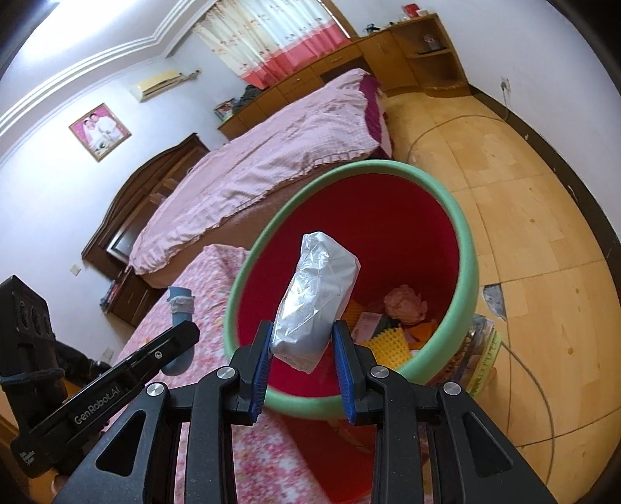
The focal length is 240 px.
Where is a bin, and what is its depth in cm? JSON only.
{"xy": [389, 212], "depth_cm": 26.0}
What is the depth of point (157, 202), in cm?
209.5
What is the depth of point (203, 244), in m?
1.055
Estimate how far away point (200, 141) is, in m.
2.694
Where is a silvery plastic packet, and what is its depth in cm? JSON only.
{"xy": [318, 293], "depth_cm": 11.6}
